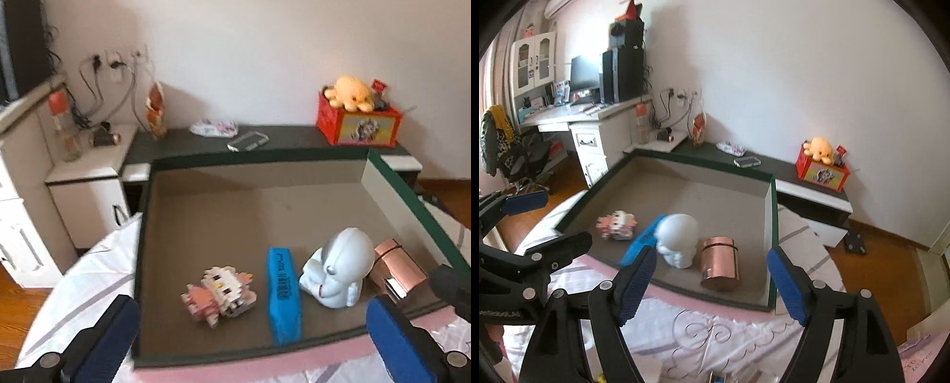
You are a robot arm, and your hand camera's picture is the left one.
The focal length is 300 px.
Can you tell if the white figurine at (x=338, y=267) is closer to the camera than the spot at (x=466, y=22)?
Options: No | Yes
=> Yes
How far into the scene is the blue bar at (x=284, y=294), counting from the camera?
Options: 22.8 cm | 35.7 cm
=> 22.8 cm
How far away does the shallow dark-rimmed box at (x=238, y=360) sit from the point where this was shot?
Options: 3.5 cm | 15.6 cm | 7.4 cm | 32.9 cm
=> 15.6 cm
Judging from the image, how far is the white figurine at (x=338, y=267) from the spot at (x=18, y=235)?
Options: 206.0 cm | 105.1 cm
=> 105.1 cm
